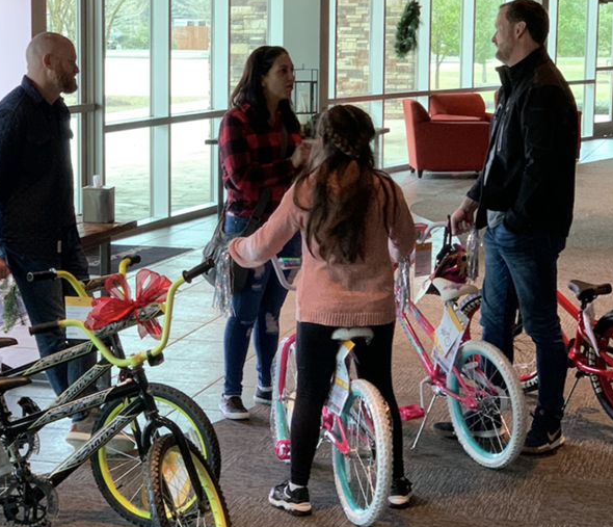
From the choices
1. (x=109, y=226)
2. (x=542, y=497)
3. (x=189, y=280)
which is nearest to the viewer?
(x=189, y=280)

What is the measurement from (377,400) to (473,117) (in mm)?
10573

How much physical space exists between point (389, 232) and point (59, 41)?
140 centimetres

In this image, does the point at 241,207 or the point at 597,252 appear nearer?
the point at 241,207

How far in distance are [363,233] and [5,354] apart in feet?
9.29

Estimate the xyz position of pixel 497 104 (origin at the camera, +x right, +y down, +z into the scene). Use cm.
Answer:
(70, -58, 418)

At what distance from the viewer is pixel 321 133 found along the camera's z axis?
3.28m

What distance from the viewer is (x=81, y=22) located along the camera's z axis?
337 inches

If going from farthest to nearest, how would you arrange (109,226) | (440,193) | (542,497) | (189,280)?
(440,193) → (109,226) → (542,497) → (189,280)

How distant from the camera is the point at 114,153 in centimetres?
921

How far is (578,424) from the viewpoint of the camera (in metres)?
4.49

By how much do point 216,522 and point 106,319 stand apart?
2.01 feet

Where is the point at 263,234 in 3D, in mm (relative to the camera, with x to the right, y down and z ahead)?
(-126, -85, 3335)

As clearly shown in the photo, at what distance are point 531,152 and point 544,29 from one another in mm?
467

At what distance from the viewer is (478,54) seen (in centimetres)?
1535

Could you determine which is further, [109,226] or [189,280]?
[109,226]

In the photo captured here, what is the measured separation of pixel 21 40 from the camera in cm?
682

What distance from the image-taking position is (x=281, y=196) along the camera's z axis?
4.33 metres

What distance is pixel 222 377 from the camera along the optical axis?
203 inches

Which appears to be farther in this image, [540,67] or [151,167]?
[151,167]

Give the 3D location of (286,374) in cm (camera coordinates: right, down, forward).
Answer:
(-7, 37, 382)

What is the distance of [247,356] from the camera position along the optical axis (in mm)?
5653

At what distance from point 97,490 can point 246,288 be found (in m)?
1.01
